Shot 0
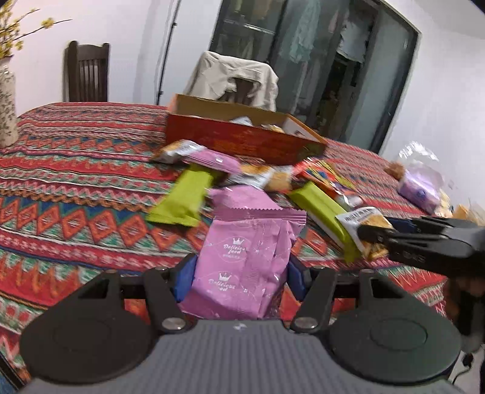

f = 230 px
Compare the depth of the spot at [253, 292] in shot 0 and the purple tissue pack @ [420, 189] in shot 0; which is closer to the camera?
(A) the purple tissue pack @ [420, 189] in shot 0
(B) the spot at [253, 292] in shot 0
B
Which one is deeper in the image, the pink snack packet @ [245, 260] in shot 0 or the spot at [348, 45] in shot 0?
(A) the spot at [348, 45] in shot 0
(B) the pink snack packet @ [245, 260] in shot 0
A
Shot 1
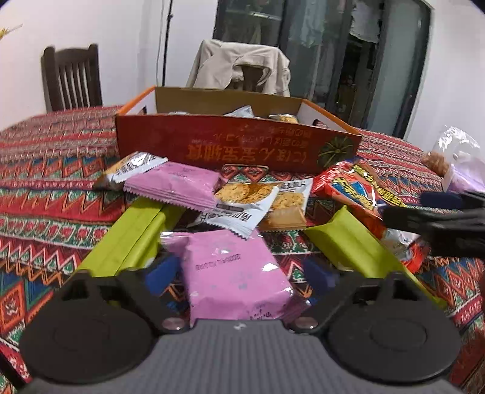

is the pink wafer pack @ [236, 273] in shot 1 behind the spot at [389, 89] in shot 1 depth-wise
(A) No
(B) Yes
A
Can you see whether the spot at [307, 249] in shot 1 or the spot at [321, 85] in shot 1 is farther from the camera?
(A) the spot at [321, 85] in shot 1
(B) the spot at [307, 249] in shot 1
A
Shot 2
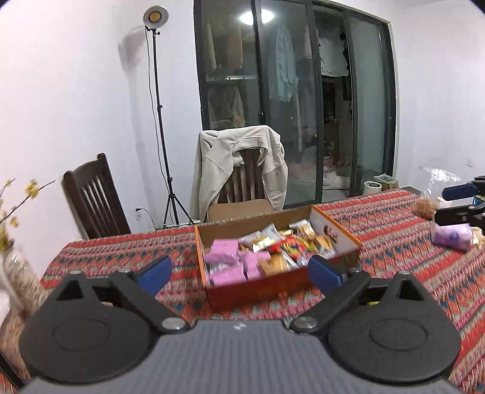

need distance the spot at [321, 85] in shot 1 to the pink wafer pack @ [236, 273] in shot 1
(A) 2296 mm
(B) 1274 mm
A
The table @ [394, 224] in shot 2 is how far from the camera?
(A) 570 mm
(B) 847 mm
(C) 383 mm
A
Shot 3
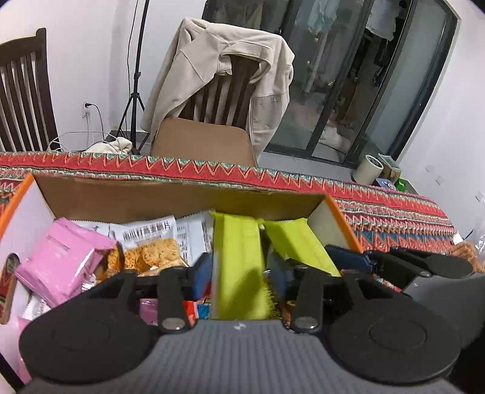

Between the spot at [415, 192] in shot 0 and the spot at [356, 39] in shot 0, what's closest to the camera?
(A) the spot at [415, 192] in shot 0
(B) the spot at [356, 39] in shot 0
A
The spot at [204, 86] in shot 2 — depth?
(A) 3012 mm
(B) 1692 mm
B
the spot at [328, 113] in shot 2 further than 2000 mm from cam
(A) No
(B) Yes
B
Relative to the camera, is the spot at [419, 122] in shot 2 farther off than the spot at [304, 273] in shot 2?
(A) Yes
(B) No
A
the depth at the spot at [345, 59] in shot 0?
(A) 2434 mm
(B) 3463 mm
A
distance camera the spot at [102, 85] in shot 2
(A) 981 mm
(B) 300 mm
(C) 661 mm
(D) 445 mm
A
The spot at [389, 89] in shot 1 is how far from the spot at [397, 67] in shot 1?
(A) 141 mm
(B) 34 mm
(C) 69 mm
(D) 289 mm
D
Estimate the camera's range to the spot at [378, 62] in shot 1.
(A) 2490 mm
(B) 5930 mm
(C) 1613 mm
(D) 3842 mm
C
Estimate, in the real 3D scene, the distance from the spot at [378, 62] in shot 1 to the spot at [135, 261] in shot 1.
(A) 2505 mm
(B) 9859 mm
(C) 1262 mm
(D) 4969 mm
A
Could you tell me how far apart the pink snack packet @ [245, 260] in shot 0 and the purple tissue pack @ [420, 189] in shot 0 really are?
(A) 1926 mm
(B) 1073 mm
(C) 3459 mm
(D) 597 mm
D
